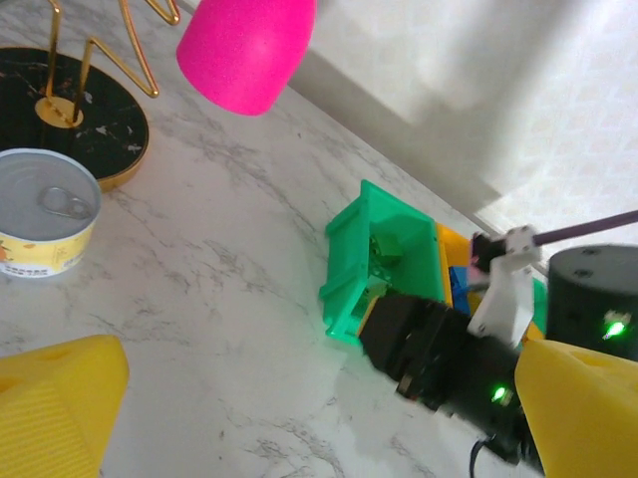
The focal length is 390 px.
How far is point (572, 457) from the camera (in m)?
0.079
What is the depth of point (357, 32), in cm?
55.1
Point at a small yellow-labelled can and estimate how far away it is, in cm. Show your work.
Position in the image: (50, 194)
Endpoints: (50, 151), (50, 275)
Size in pixels = 275 - 151 = 124 px
Physical size ≈ 9.2 cm
Distance from the camera = focal length × physical size / size in pixels = 390 × 9.2 / 124 = 28.9 cm
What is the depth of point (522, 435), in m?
0.205
